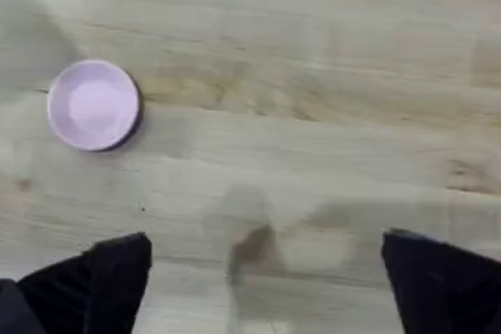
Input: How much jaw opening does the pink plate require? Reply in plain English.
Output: 7.9 centimetres or so.
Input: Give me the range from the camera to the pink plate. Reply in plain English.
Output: Around 44.7 centimetres.
